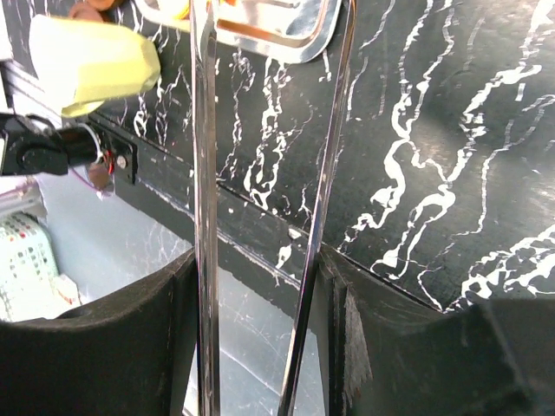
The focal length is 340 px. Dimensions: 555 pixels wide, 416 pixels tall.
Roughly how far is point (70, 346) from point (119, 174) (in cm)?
56.1

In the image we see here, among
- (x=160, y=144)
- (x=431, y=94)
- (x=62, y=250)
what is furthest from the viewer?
(x=62, y=250)

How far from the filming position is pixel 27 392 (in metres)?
0.042

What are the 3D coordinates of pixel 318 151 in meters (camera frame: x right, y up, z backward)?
(0.039, 0.058, -0.331)

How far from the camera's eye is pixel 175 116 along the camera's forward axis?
1.409 feet

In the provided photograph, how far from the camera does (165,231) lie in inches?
20.92

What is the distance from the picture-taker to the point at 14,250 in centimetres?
79.0

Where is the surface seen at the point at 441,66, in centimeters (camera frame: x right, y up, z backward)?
(12.0, 10.7, -24.9)

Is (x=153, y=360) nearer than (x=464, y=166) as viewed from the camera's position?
Yes

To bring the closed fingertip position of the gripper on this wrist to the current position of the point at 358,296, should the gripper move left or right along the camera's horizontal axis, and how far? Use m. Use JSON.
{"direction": "right", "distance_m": 0.028}

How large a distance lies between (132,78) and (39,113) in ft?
1.316

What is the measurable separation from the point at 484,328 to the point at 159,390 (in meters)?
0.073

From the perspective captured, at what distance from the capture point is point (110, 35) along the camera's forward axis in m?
0.355

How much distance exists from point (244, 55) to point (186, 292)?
299mm

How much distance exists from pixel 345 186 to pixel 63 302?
89.8cm

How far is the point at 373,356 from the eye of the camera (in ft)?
0.199

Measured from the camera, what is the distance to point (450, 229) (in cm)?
28.4

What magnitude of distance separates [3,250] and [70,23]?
67.5cm

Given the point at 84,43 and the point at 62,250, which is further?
the point at 62,250

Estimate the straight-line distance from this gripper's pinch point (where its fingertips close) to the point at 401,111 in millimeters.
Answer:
192

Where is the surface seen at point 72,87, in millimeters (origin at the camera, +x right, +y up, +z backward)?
(-203, 123, -334)

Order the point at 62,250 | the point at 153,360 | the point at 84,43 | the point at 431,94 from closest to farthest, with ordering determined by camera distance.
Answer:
the point at 153,360
the point at 431,94
the point at 84,43
the point at 62,250

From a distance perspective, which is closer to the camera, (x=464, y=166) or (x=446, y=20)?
(x=446, y=20)

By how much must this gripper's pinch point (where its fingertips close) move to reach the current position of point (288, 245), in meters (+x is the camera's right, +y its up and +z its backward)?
(0.020, -0.023, -0.247)

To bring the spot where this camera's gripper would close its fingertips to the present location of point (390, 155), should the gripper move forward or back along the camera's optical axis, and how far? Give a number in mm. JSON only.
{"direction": "forward", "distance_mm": 143}

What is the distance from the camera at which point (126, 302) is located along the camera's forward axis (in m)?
0.080

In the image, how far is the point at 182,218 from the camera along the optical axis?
492 mm
